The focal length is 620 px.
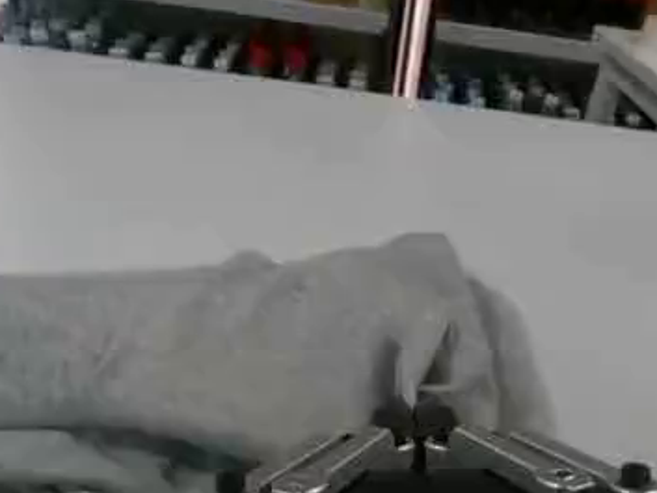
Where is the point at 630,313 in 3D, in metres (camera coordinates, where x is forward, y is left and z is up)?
(0.325, -0.168, -0.037)

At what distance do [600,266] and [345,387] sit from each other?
20.9 centimetres

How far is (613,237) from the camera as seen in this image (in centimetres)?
40.0

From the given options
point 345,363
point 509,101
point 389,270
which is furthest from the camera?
point 509,101

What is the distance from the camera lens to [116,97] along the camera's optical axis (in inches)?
20.44

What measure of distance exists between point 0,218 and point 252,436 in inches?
8.27

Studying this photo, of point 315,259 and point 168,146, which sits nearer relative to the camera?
point 315,259

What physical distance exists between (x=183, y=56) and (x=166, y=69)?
33.09 inches

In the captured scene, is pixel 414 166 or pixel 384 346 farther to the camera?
pixel 414 166

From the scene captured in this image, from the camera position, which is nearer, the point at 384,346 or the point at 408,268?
the point at 384,346

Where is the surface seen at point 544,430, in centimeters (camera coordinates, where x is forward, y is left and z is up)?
(24.5, -9.1, -7.7)

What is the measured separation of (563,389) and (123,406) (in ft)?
0.611

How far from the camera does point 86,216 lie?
359 mm

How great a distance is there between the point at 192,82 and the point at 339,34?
0.964m

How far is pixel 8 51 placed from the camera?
58.8 cm

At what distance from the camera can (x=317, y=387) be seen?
0.244 meters

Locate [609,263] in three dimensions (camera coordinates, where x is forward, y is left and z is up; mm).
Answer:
(370, -177, -10)

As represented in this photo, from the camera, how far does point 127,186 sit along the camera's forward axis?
1.293ft

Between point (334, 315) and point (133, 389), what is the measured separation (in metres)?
0.089

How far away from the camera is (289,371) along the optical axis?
0.255m

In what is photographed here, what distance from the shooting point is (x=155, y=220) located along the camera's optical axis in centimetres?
36.2

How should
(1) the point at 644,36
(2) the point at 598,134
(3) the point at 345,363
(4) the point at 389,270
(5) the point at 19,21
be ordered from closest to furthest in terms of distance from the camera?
(3) the point at 345,363
(4) the point at 389,270
(2) the point at 598,134
(1) the point at 644,36
(5) the point at 19,21

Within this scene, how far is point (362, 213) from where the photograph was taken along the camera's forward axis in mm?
392
